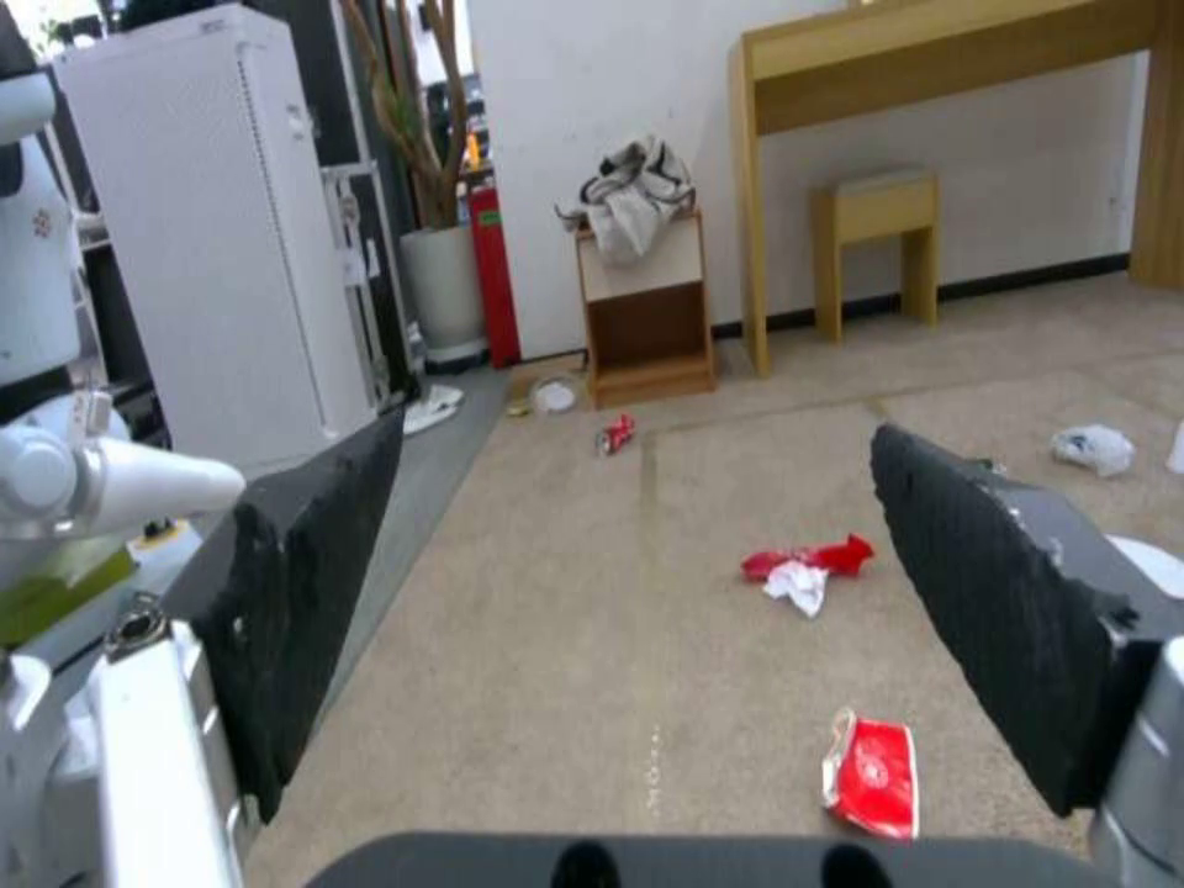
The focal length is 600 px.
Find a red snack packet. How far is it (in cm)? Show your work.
Pixel: (873, 773)
Edge pixels: (822, 774), (916, 774)
Apparent size = 916 - 822 = 94 px
Actual size ≈ 10.8 cm
Distance = focal length * actual size / apparent size = 600 * 10.8 / 94 = 68.9 cm
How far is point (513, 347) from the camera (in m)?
2.589
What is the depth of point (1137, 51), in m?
1.955
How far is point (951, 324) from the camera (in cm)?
200.8
